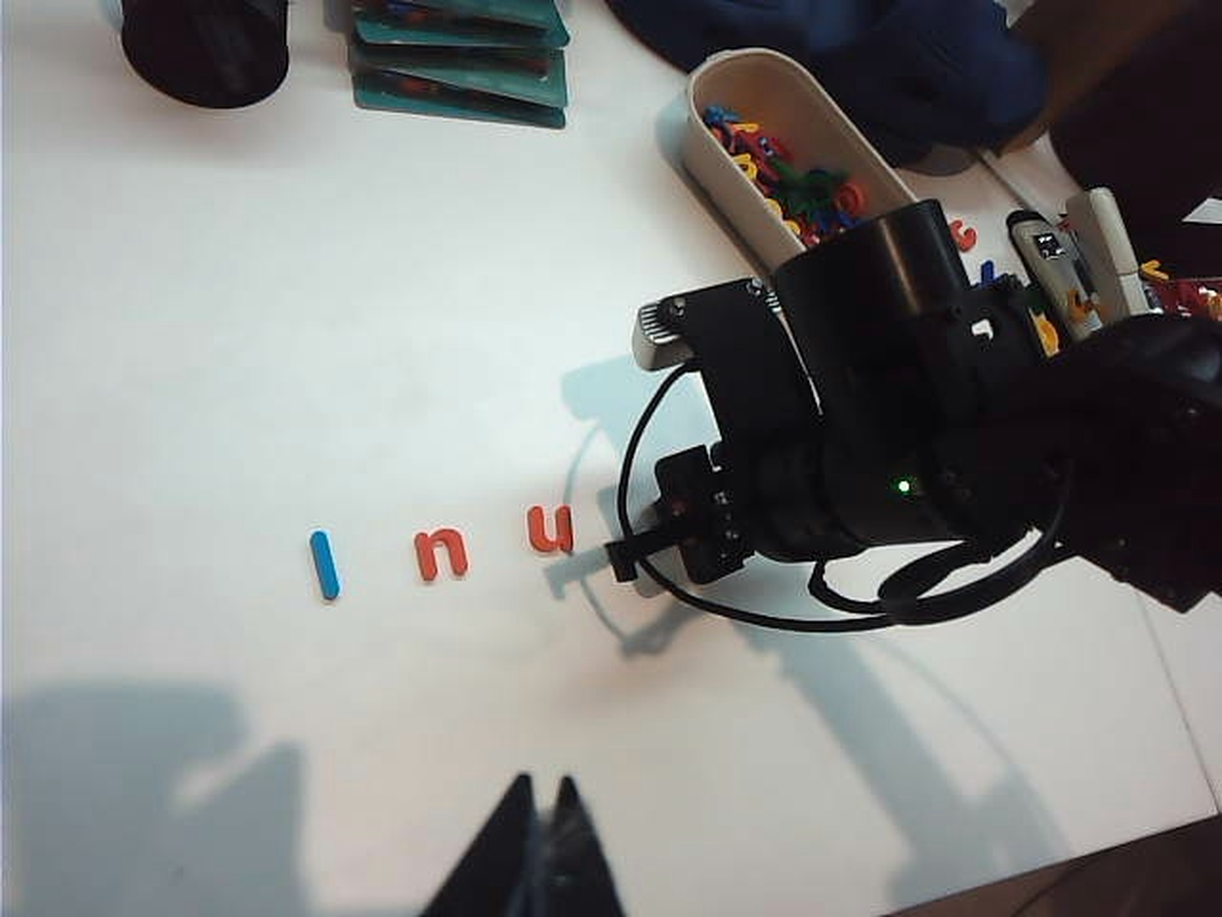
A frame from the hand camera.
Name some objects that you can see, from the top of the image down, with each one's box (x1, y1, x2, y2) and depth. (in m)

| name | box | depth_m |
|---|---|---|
| teal packet | [353, 0, 569, 50] | 0.503 |
| dark blue cap | [607, 0, 1046, 164] | 0.587 |
| black cylindrical cup | [122, 0, 288, 109] | 0.460 |
| teal packet | [349, 38, 567, 107] | 0.548 |
| beige plastic container | [682, 48, 916, 271] | 0.594 |
| teal packet | [353, 71, 565, 128] | 0.515 |
| red letter n | [527, 504, 573, 554] | 0.441 |
| red letter n | [414, 527, 468, 583] | 0.419 |

